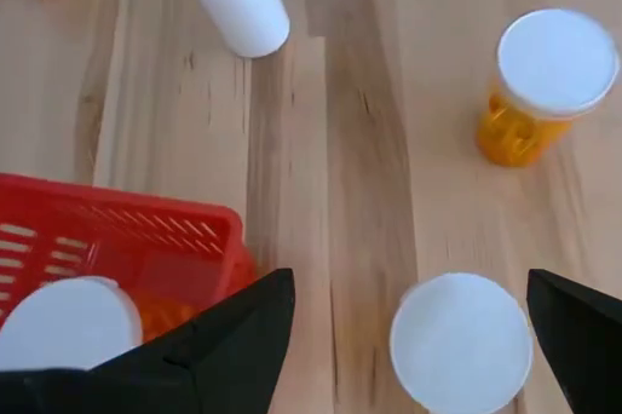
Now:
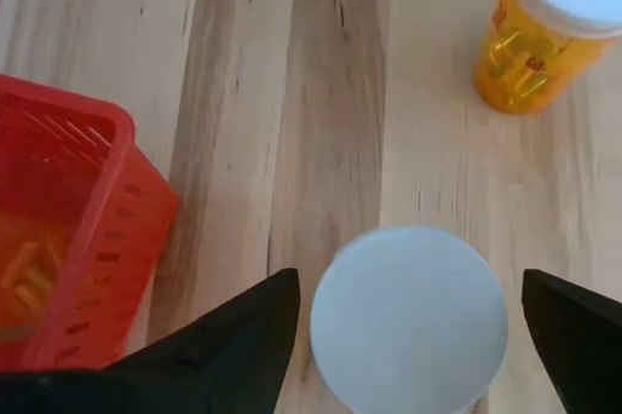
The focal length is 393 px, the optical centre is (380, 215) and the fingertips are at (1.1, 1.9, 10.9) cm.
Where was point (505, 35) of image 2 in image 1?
[496, 110]
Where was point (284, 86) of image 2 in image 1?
[327, 164]
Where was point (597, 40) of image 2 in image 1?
[563, 121]
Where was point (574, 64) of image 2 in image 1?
[552, 134]
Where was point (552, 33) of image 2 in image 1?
[530, 117]
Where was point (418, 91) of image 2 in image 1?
[434, 157]
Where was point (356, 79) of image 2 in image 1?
[384, 153]
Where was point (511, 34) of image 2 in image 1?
[500, 109]
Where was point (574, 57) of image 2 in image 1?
[550, 130]
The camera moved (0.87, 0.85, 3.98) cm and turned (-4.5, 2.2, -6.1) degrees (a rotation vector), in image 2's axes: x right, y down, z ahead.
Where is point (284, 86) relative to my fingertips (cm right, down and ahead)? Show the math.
Same point in image 1: (327, 164)
Lens distortion: small
With the camera's turn undone = (327, 164) rotated by (4.5, -2.2, 6.1) degrees = (318, 126)
Disparity in y = 126 - 86 = 40 px
Pixels from centre = 126 - 215 = -89 px
Depth = (focal length * move down - pixels from centre * move ahead) / disparity = (393 * 0.85 - (-89) * 3.98) / 40 = (334.05 - (-354.22)) / 40 = 688.27 / 40 = 17.2 cm
Right of the camera = (x - centre x) * depth / focal length = (284 - 380) * 17.2 / 393 = -4.2 cm
Down from the camera = (y - centre y) * depth / focal length = (86 - 215) * 17.2 / 393 = -5.6 cm
Offset = (right, down, depth) - fingertips = (-4.2, -5.6, 17.2) - (1.1, 1.9, 10.9) = (-5.3, -7.5, 6.3) cm
Between the fingers? no
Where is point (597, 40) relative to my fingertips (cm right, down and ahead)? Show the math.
Same point in image 1: (563, 121)
Lens distortion: small
With the camera's turn undone = (563, 121) rotated by (4.5, -2.2, 6.1) degrees = (559, 109)
Disparity in y = 109 - 40 = 69 px
Pixels from centre = 109 - 215 = -106 px
Depth = (focal length * move down - pixels from centre * move ahead) / disparity = (393 * 0.85 - (-106) * 3.98) / 69 = (334.05 - (-421.88)) / 69 = 755.93 / 69 = 11.0 cm
Right of the camera = (x - centre x) * depth / focal length = (597 - 380) * 11.0 / 393 = 6.1 cm
Down from the camera = (y - centre y) * depth / focal length = (40 - 215) * 11.0 / 393 = -4.9 cm
Offset = (right, down, depth) - fingertips = (6.1, -4.9, 11.0) - (1.1, 1.9, 10.9) = (5.0, -6.8, 0.1) cm
Between the fingers? no
